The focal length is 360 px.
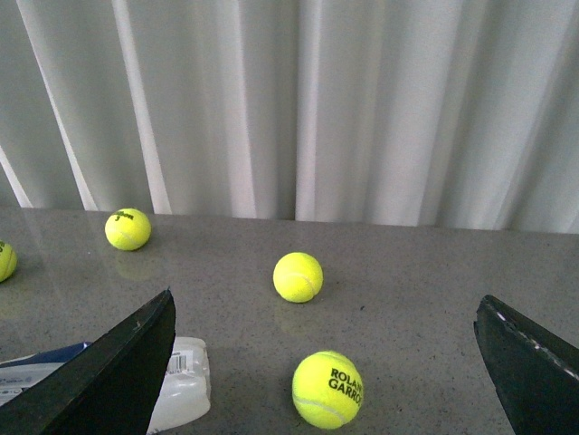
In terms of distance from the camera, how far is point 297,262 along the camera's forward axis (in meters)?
0.48

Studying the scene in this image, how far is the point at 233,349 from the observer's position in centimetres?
42.9

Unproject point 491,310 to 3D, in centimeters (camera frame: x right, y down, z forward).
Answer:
(5.2, 2.3, 9.3)

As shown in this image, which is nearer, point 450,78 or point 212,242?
point 450,78

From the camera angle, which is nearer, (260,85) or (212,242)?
(260,85)

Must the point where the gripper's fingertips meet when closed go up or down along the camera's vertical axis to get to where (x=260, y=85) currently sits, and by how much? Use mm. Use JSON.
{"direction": "up", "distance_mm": 238}

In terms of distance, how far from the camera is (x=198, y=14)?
1.756ft

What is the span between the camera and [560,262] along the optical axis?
0.59 meters

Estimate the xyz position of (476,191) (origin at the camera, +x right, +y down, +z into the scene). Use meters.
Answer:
(0.342, -0.055, 0.657)

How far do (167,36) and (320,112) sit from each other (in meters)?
0.26

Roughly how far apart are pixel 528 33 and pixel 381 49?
205 mm

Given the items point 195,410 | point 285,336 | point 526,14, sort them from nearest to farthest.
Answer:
point 195,410 → point 285,336 → point 526,14

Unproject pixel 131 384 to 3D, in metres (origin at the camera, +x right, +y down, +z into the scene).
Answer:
(-0.035, 0.036, 0.078)

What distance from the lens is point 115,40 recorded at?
57.1 cm

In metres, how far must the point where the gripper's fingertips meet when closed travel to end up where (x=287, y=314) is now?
0.39

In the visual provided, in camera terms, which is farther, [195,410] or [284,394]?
[284,394]

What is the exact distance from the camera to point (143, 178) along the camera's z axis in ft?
2.33

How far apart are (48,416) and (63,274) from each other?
586mm

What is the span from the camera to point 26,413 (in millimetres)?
59

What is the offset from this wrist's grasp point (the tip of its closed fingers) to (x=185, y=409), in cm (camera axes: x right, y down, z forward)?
(-10.1, 14.4, 21.7)

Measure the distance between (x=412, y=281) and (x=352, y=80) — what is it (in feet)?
1.07

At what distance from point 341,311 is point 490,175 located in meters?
0.38

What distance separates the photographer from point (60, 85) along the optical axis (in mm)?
586

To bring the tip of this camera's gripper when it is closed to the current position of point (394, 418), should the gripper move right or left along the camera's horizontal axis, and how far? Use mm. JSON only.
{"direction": "right", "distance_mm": 97}

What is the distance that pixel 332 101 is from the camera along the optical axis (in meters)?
0.57

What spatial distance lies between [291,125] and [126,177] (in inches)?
13.93

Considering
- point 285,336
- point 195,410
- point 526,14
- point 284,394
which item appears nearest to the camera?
point 195,410
